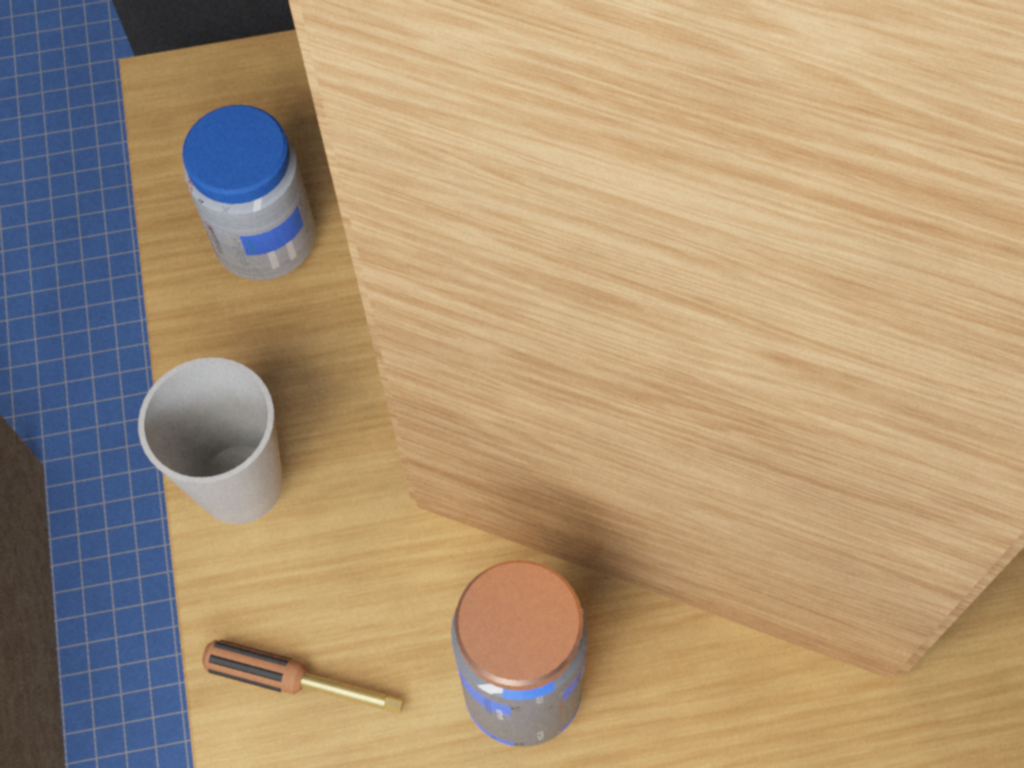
The jar at <520, 652> is it farther from camera than the screwdriver at <284, 675>? Write 1 for yes and 0 for no.

0

What depth would a depth sensor at the camera report for the cup at <215, 437>? I need it in mm. Use a full sentence.

The distance from the camera to the cup at <215, 437> is 918 mm.

Give me the depth of pixel <704, 617>. I need it in mm. Tell me briefly.

The camera depth at pixel <704, 617> is 891 mm.

What's nearer the camera in this picture, pixel <1015, 81> or pixel <807, 302>? Use a full sentence.

Weighing pixel <1015, 81> against pixel <807, 302> for camera distance, the nearer is pixel <1015, 81>.

Okay, pixel <310, 52> versus pixel <246, 371>: which one's closer to the camera? Use a full sentence.

Of pixel <310, 52> and pixel <246, 371>, nearest the camera position is pixel <310, 52>.

Please compute the straight-line distance between the jar at <520, 652> and the screwdriver at <284, 675>. I need it in mm. Use a full sentence.

Taking depth into account, the jar at <520, 652> and the screwdriver at <284, 675> are 187 mm apart.

What is the depth value of pixel <936, 535>? I need it in mm. Use a full sentence.

Relative to the camera, pixel <936, 535> sits at a depth of 667 mm.

